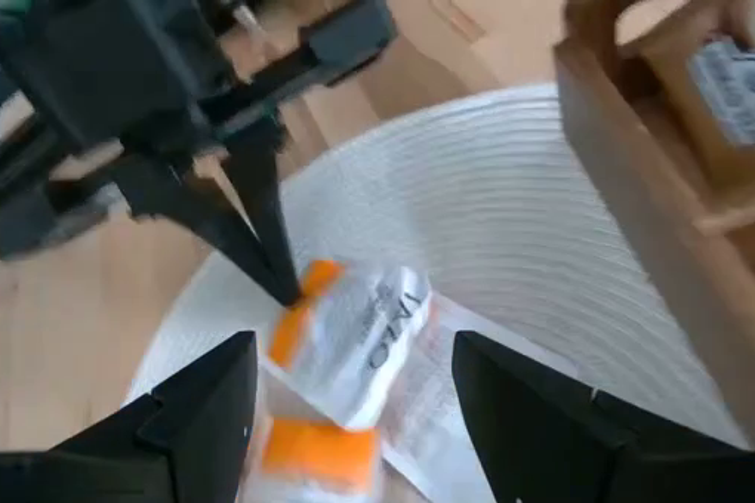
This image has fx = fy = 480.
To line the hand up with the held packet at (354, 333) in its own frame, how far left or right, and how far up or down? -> right 0.006 m, down 0.044 m
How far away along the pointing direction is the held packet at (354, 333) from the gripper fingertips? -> 0.089 m
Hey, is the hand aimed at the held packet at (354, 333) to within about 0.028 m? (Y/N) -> N
